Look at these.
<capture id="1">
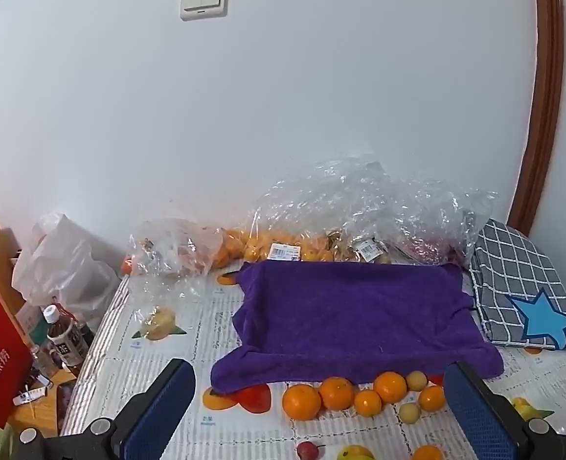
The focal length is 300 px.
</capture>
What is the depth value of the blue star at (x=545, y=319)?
Roughly 36.5 centimetres.
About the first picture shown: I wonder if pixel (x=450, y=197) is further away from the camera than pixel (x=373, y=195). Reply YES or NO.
NO.
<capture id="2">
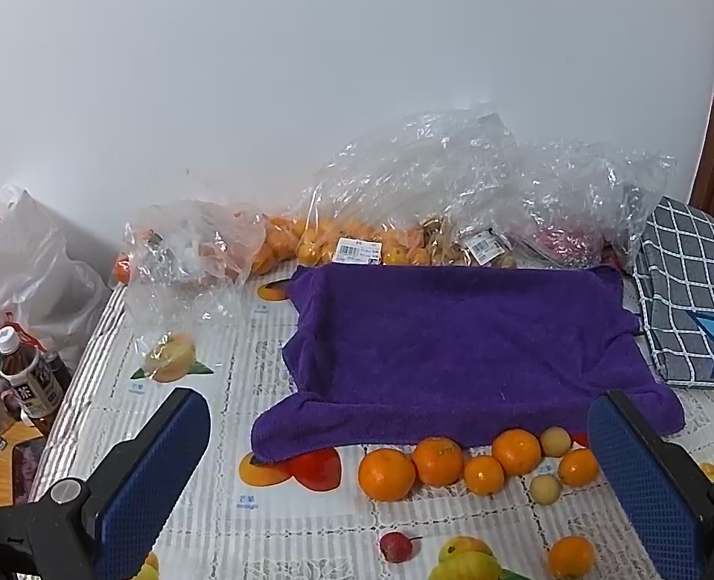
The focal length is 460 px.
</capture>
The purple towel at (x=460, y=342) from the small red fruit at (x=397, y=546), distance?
Roughly 24.0 centimetres.
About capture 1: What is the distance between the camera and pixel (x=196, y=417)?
Roughly 28.9 centimetres.
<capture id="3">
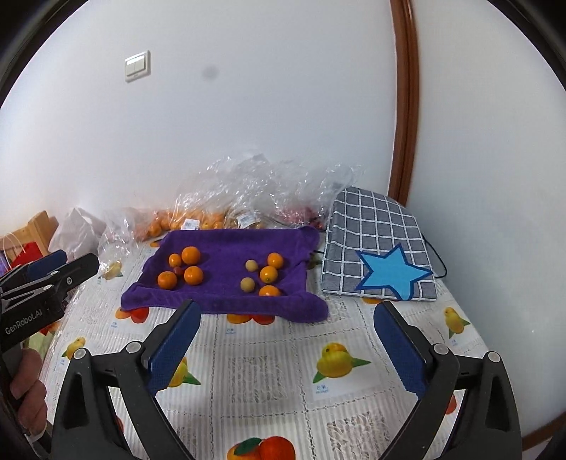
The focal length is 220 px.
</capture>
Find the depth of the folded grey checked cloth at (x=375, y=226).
Roughly 49.3 centimetres.
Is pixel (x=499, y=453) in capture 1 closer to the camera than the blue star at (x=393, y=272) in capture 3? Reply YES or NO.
YES.
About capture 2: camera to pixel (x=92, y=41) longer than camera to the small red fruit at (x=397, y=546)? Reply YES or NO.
YES.
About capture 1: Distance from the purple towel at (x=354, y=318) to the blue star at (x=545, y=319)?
Roughly 36.1 centimetres.
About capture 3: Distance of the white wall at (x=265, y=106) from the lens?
Roughly 52.1 centimetres.
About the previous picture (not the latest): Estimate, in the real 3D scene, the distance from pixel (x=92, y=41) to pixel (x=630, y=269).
Roughly 79.1 centimetres.
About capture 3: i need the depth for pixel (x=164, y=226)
Roughly 57.9 centimetres.
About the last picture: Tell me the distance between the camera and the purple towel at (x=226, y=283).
Roughly 41.2 centimetres.
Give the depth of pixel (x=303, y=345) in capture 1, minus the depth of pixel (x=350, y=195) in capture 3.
-16.1 centimetres.
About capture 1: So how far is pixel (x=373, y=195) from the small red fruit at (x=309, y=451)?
Roughly 47.7 centimetres.
